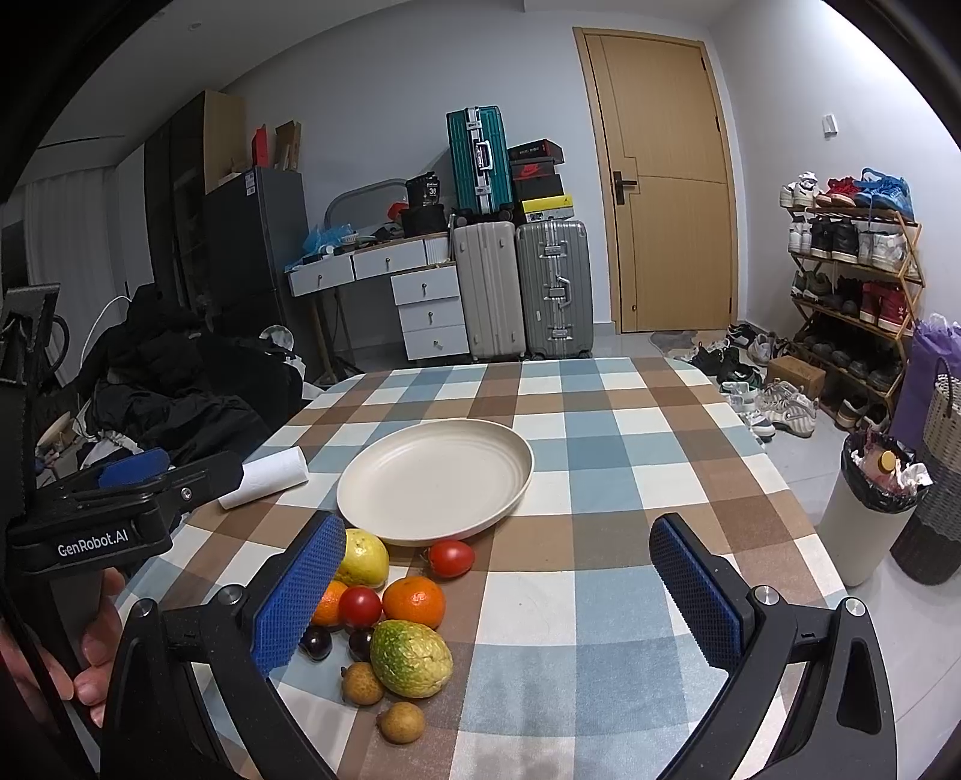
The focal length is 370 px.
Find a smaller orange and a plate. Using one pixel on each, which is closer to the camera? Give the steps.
Smaller orange: at (415, 599), depth ≈ 20.5 cm
Plate: at (432, 480), depth ≈ 36.7 cm
Depths: 20.5 < 36.7
Answer: smaller orange
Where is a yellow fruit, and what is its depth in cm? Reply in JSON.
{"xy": [365, 564], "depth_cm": 22.8}
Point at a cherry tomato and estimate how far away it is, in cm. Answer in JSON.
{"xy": [451, 559], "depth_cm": 25.2}
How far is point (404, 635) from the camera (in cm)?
17.0
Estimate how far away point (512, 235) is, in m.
1.68
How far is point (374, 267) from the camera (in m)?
1.78
